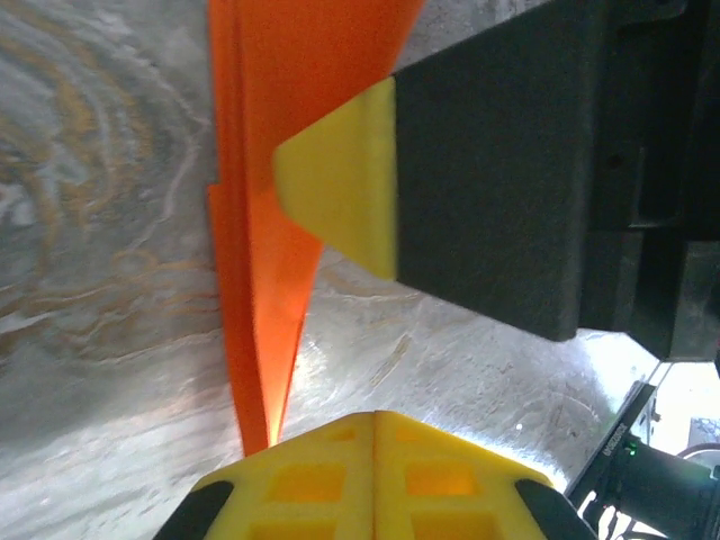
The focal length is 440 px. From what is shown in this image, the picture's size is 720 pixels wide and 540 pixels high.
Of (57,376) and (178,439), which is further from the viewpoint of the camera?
(178,439)

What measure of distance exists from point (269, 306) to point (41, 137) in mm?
64

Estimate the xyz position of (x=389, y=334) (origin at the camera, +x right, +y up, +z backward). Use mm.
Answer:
(9, -24, -164)

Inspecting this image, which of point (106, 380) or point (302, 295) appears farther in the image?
point (302, 295)

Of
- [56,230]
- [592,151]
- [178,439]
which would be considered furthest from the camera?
[178,439]

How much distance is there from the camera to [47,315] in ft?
0.30

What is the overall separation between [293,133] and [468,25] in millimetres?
95

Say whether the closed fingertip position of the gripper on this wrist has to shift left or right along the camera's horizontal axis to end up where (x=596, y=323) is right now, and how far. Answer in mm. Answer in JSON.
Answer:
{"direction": "right", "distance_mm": 43}

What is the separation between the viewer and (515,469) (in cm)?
6.5

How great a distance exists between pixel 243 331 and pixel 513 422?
0.18 m

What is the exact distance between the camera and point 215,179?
0.362 feet

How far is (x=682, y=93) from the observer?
0.234ft

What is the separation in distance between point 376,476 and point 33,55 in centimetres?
9.8

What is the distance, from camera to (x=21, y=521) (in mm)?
93

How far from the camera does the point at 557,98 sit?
65 millimetres

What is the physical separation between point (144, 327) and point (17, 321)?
24mm

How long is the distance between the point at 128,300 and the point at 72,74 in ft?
0.16

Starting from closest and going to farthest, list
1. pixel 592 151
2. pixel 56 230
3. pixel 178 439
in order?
pixel 592 151
pixel 56 230
pixel 178 439

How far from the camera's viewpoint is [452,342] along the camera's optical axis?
193 mm

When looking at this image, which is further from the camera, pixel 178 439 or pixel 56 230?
pixel 178 439

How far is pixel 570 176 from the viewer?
6.8 cm

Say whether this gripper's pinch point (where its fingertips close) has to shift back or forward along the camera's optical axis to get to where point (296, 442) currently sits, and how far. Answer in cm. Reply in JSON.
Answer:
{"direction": "back", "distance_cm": 1.8}

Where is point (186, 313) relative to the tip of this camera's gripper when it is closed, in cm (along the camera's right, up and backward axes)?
(-4.6, 2.4, -1.7)

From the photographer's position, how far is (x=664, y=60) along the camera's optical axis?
0.07m

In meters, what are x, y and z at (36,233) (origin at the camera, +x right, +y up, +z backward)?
(-0.066, 0.007, -0.087)

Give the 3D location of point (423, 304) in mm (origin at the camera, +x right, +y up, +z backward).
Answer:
(23, -13, -175)

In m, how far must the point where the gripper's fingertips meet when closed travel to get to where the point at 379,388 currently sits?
0.07
